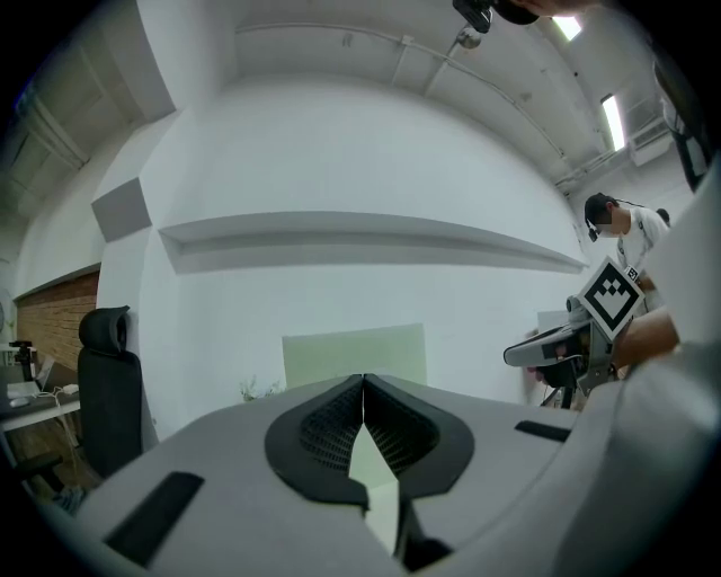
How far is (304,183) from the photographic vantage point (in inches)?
22.56

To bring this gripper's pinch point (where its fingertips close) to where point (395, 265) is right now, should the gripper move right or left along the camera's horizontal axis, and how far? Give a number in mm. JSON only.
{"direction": "right", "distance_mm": 158}

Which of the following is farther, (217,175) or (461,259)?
(461,259)

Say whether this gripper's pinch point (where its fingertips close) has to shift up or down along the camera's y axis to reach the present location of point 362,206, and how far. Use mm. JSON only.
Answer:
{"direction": "up", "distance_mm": 364}

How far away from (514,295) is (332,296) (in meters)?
1.257

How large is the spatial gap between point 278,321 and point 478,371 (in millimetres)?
1053

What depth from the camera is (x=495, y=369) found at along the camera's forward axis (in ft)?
2.708

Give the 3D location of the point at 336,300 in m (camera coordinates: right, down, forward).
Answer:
(-0.101, 0.050, 0.692)

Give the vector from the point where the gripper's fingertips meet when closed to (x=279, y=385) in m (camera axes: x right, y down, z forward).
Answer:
(-0.321, 0.325, 0.459)

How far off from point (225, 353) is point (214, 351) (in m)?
0.053

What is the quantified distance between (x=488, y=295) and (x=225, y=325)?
137.1 cm

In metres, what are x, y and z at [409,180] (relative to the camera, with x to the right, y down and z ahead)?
(0.223, -0.494, 0.688)

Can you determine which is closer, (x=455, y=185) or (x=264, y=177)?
(x=264, y=177)

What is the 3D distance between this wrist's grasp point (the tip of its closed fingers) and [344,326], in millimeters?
582

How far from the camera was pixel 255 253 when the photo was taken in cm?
64.8

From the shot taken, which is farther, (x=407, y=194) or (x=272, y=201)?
(x=407, y=194)

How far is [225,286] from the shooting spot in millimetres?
593

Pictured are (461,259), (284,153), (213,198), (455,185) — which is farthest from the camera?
(461,259)

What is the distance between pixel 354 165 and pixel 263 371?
92.4 centimetres

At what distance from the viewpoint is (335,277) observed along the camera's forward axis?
709 millimetres

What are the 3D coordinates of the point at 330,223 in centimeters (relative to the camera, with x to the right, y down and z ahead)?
(-12.4, -26.6, 66.6)

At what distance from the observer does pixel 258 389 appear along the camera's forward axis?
1.726ft

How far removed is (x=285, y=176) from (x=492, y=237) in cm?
114.7

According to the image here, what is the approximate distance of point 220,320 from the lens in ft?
1.849

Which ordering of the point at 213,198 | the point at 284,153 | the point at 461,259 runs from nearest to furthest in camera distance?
the point at 213,198 < the point at 284,153 < the point at 461,259

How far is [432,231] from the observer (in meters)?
0.800

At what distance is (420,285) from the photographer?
798 millimetres
